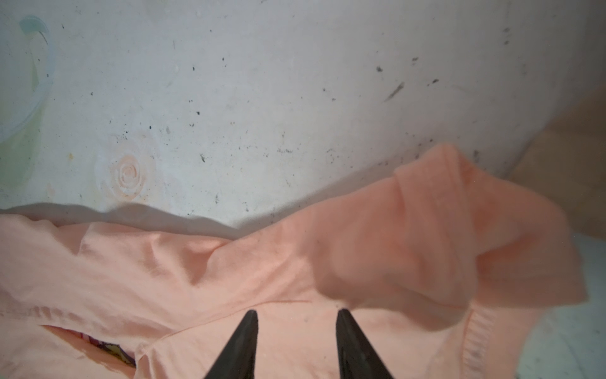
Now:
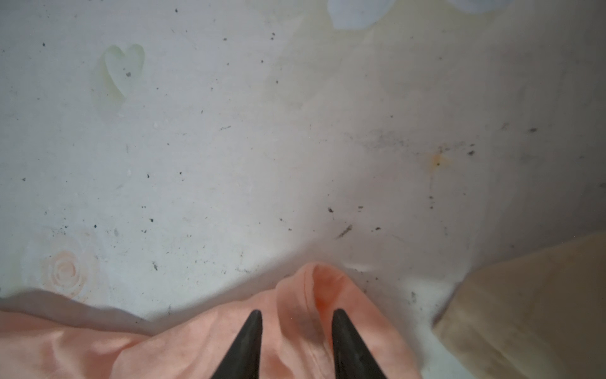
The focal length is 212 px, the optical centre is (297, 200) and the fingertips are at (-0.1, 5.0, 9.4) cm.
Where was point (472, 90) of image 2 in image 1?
out of view
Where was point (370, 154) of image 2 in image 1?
out of view
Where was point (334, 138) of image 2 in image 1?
out of view
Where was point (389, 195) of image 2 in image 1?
[454, 37]
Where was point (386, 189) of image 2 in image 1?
[450, 29]
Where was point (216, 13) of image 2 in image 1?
out of view
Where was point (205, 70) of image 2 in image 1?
out of view
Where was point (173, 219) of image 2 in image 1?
[217, 108]
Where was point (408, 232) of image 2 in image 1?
[475, 78]
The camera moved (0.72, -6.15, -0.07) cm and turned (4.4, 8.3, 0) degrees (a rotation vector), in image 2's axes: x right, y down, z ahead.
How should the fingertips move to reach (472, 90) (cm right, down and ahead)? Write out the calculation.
In image 1: out of view, so can't triangulate
Estimated depth ~ 10.6 cm
Right of the camera ~ 8.8 cm
Down from the camera ~ -5.2 cm
From the fingertips = (right, down, depth) - fingertips = (8.8, -5.2, 10.6) - (-0.1, 5.0, 9.4) = (8.9, -10.2, 1.2) cm
Would the fingertips close on that exact spot? no
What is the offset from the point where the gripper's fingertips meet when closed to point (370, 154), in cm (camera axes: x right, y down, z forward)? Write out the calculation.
In image 1: out of view, so can't triangulate
Estimated depth ~ 11.7 cm
Right of the camera = (x - centre x) * depth / focal length = (370 - 297) * 11.7 / 212 = 4.0 cm
Down from the camera = (y - centre y) * depth / focal length = (154 - 200) * 11.7 / 212 = -2.5 cm
From the fingertips = (right, down, depth) - fingertips = (4.0, -2.5, 11.7) - (-0.1, 5.0, 9.4) = (4.1, -7.5, 2.3) cm
Would the fingertips close on that exact spot? no
